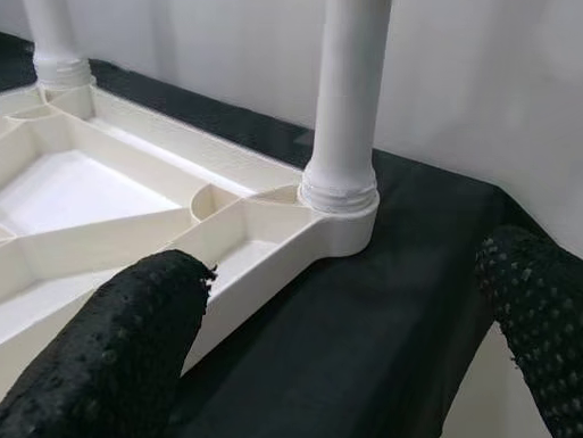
**Question:** Compute the depth of the point at 349,112 in camera coordinates. I need it in meters.
**Answer:** 0.294 m

**Question:** From the camera's point of view, is the point at 206,393 or the point at 280,173 farther away?
**Answer:** the point at 280,173

**Question:** Straight-line distance, the point at 349,106 to the point at 280,173 (meters)?
**Answer:** 0.099 m

